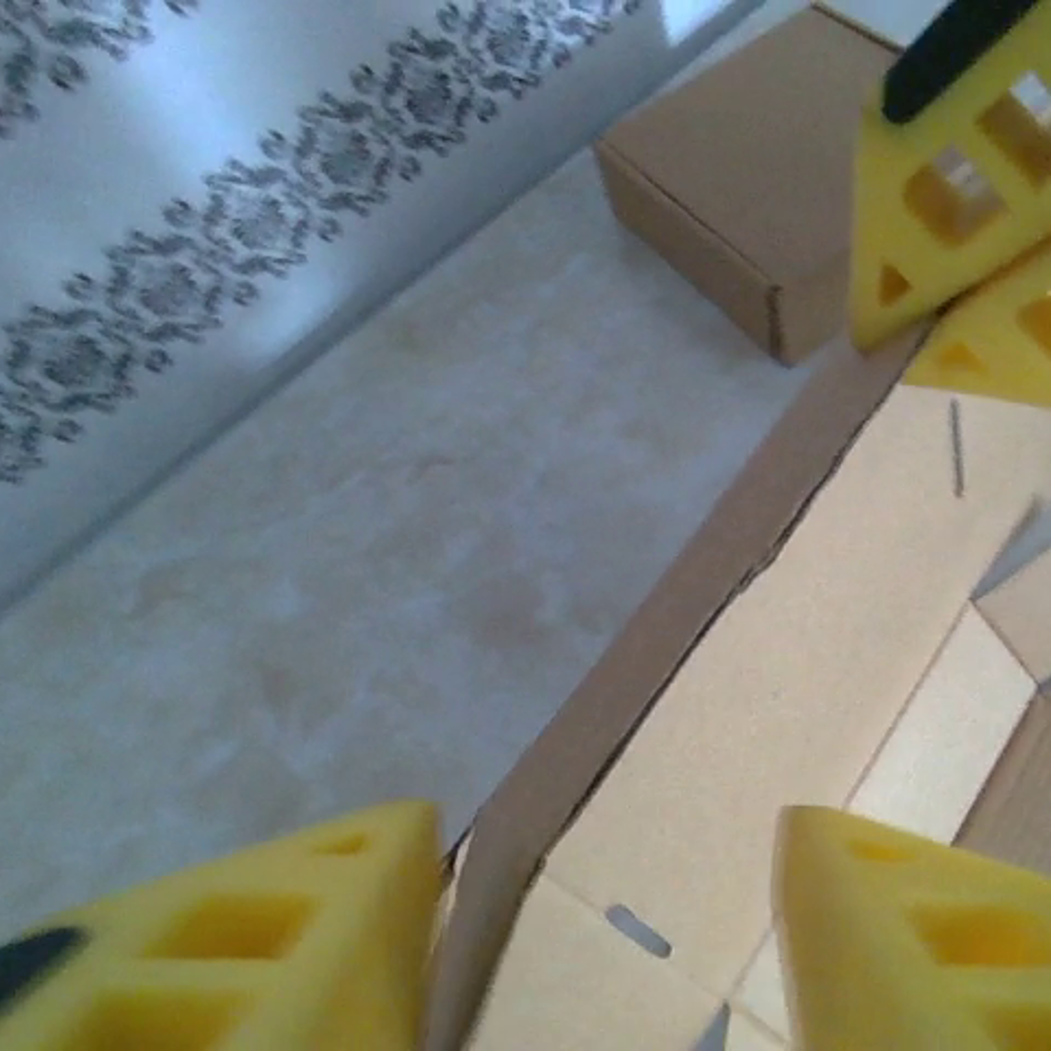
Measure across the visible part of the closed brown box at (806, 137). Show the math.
True size ≈ 15.6 cm
Edges: (683, 275), (888, 47)
Size in pixels = √((888 − 683)² + (275 − 47)²) = 307 px
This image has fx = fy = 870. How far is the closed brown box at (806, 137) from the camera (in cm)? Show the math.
Distance = focal length × true size / size in pixels = 870 × 15.6 / 307 = 44.2 cm
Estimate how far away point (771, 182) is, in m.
0.416
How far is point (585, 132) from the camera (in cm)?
56.5
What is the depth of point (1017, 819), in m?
0.297
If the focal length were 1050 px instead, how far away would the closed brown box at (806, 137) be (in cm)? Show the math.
Distance = focal length × true size / size in pixels = 1050 × 15.6 / 307 = 53.4 cm
